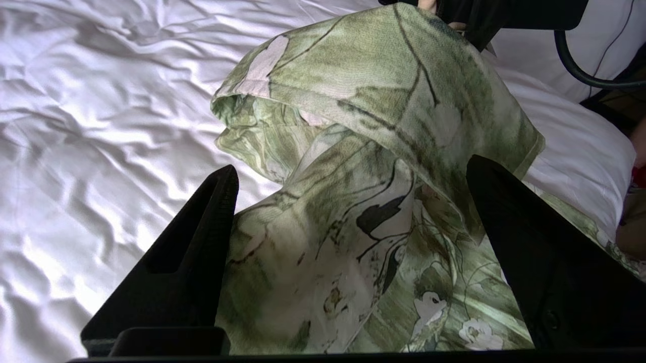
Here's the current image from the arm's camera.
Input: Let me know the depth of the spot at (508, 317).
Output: Roughly 34.1 cm.
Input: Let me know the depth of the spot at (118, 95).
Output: Roughly 38.4 cm.
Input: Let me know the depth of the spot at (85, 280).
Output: Roughly 28.9 cm.
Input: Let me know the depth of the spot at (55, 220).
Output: Roughly 30.7 cm.
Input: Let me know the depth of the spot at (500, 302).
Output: Roughly 34.8 cm.
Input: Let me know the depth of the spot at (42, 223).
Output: Roughly 30.4 cm.
